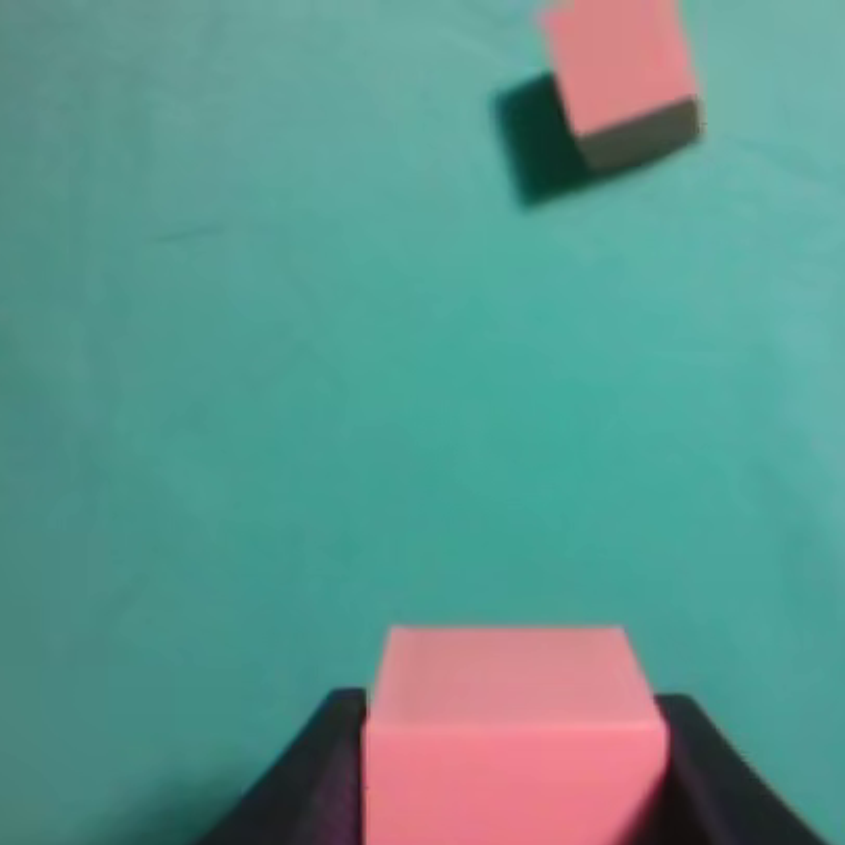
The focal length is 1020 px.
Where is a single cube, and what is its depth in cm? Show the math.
Pixel: (617, 78)
Endpoints: (559, 93), (690, 60)
Size in pixels = sqrt((690 - 559)^2 + (93 - 60)^2) = 135 px
Actual size ≈ 3.0 cm
Distance from the camera = focal length * actual size / size in pixels = 1020 * 3.0 / 135 = 22.7 cm
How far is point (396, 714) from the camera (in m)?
0.105
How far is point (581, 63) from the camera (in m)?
0.236
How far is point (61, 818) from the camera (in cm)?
29.0
